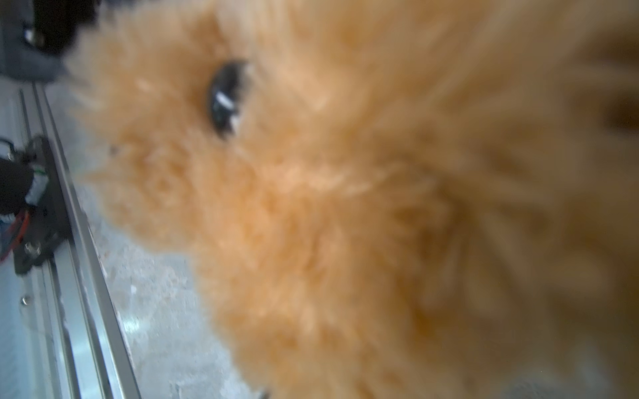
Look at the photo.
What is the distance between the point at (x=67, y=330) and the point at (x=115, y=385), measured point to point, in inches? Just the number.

3.5

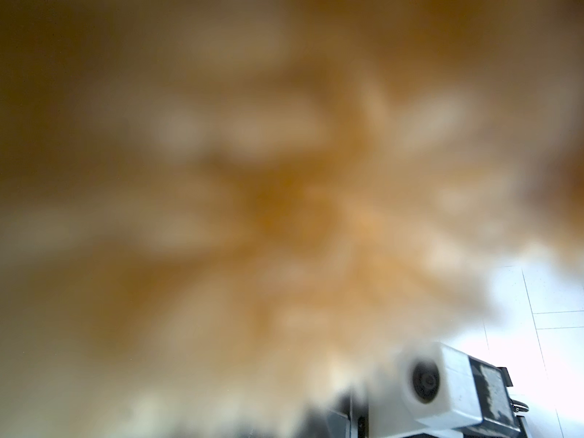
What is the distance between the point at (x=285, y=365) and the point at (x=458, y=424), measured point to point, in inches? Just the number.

5.3

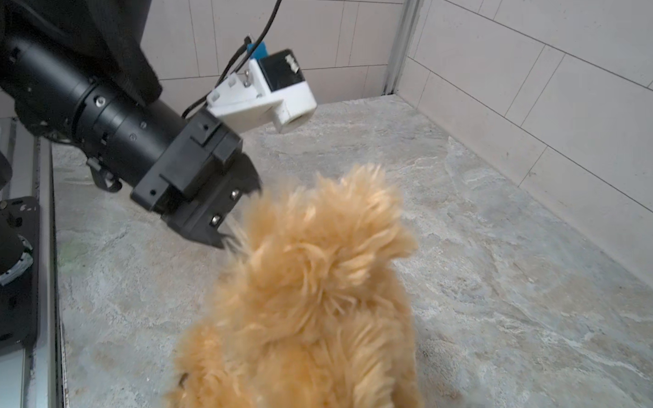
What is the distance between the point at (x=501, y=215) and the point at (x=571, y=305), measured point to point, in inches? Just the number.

6.4

